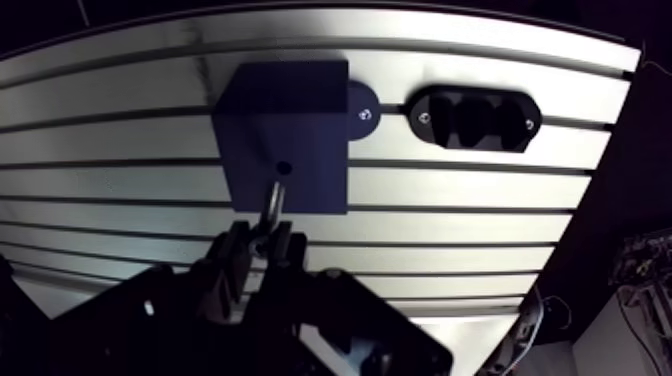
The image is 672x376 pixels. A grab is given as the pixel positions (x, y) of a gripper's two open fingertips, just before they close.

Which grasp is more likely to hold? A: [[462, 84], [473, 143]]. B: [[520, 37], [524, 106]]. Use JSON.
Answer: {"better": "A", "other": "finger_hits_object"}

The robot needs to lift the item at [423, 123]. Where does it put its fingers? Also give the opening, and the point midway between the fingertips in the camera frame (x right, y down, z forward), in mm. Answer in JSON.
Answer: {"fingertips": [[474, 155], [488, 71]], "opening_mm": 71, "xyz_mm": [106, -59, 254]}

